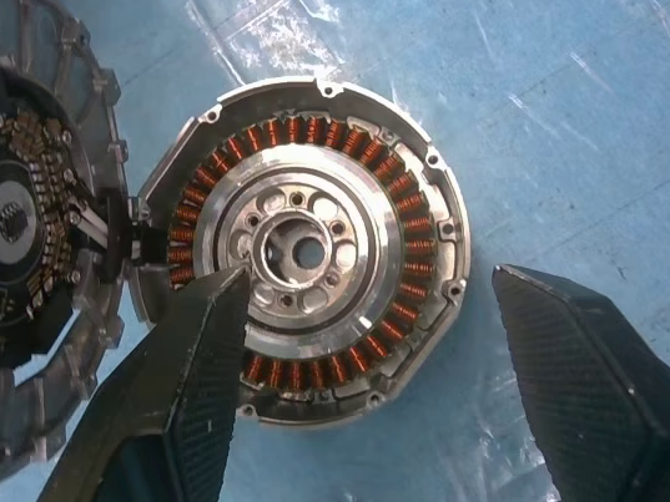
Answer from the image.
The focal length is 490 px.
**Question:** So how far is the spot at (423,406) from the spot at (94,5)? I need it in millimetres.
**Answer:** My estimate is 196 mm.

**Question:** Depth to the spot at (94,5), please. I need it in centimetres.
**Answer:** 18.8 cm.

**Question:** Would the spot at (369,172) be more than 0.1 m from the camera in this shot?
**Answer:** yep

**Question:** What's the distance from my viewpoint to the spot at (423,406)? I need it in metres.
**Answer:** Estimated at 0.162 m.

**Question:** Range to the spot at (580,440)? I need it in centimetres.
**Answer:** That's 7.5 cm.

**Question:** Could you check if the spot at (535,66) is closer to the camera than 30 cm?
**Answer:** yep

